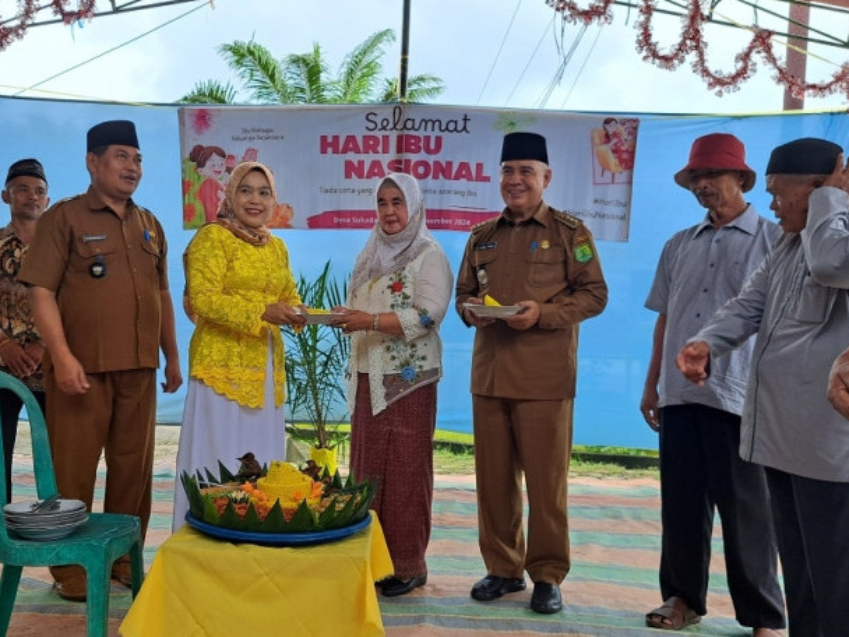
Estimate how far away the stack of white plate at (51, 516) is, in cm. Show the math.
Edge pixels: (6, 526), (89, 512)
Physical size: about 23.1 cm
Size in pixels = sqrt((89 - 6)^2 + (526 - 512)^2) = 84 px
Focal length: about 930 px
Depth = focal length * physical size / size in pixels = 930 * 23.1 / 84 = 255.8 cm
